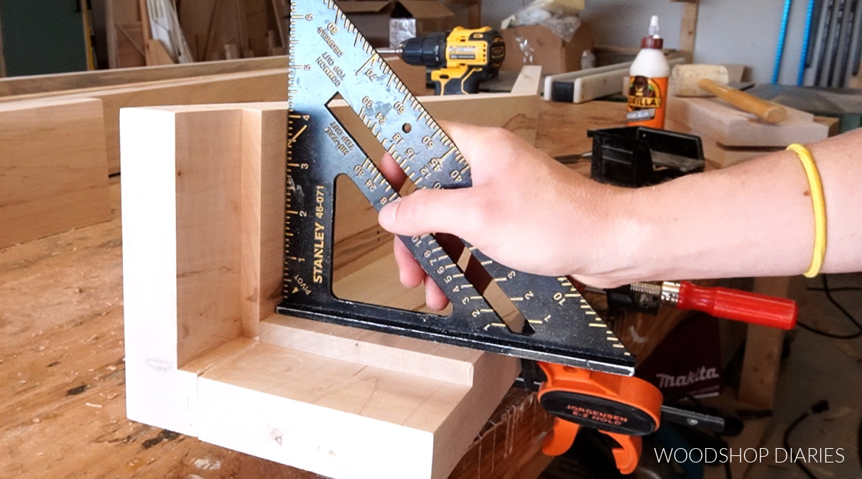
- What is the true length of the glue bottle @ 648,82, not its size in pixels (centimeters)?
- 18.4 centimeters.
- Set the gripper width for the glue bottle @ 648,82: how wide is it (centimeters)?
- Somewhere near 6.3 centimeters.
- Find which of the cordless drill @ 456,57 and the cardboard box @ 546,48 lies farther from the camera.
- The farther one is the cardboard box.
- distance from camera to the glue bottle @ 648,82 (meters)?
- Close to 1.633 meters.
